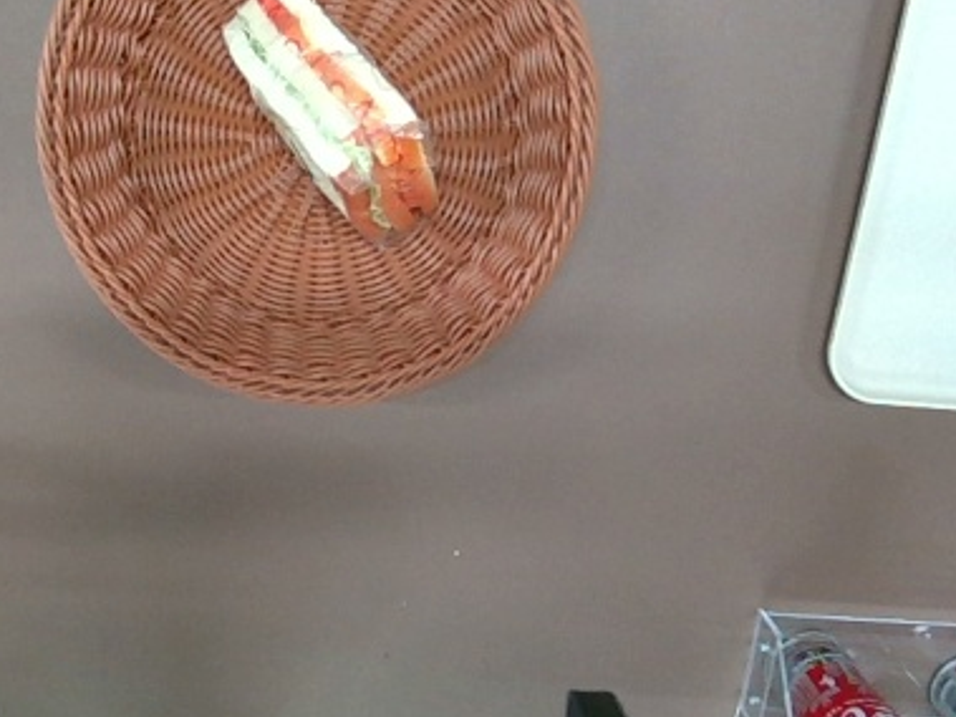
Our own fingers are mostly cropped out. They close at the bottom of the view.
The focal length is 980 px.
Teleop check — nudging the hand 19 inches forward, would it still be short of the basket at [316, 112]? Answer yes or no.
No
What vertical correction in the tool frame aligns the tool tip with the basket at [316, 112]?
Up by 5.2 inches
